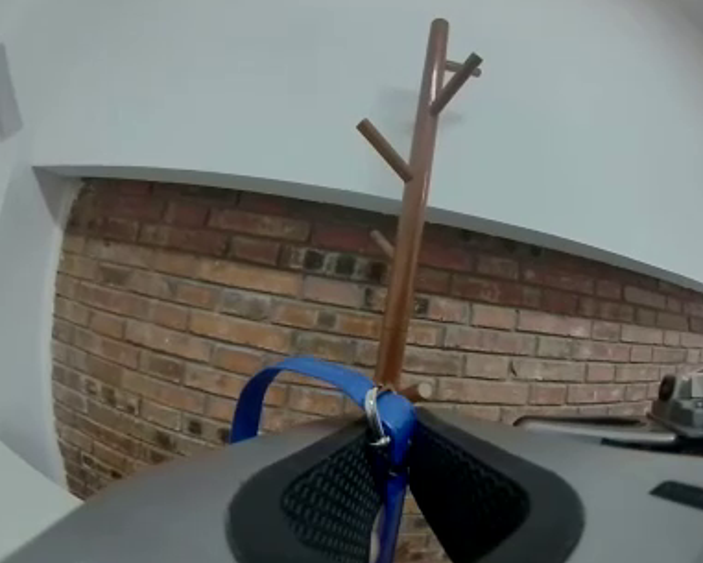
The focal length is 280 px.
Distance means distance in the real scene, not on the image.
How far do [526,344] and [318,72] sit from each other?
0.73m

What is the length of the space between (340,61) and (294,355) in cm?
59.0

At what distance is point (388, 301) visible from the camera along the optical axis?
1.073 feet

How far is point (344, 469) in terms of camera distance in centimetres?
8.0

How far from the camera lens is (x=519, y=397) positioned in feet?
1.82

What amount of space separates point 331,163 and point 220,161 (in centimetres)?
19.3

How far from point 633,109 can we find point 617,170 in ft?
0.86

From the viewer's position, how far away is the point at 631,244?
1.408 feet

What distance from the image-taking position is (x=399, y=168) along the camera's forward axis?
1.059ft

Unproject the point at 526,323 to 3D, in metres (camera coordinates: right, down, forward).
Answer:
(0.408, 0.103, 0.567)

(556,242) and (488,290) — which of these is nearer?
(556,242)

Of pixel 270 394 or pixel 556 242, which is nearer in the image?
pixel 556 242

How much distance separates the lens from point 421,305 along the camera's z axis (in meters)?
0.57

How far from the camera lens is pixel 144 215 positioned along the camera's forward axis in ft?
1.94

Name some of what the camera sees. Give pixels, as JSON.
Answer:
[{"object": "small metal ring", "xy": [375, 419]}]

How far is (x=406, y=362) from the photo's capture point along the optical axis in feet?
1.87

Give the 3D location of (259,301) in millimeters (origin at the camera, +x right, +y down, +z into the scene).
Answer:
(-193, 42, 581)
